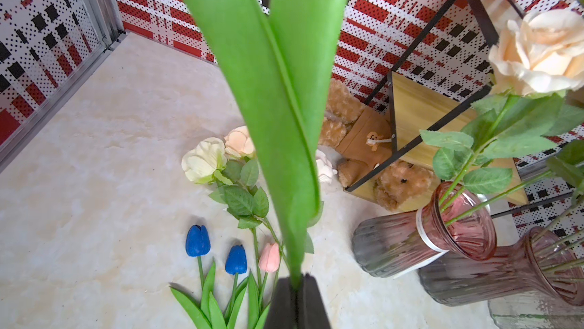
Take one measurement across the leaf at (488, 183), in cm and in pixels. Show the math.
Real size ≈ 3.0 cm
Edge pixels: (488, 167), (488, 194)
Size in the image = 194 - 167 = 27 px
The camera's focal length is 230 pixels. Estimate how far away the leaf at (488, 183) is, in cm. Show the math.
Distance = focal length × real size / size in the image = 230 × 3.0 / 27 = 25.6 cm
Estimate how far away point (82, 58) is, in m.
0.51
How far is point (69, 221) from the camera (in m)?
0.34
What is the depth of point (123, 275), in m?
0.33
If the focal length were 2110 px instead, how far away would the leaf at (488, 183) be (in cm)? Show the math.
Distance = focal length × real size / size in the image = 2110 × 3.0 / 27 = 234.4 cm
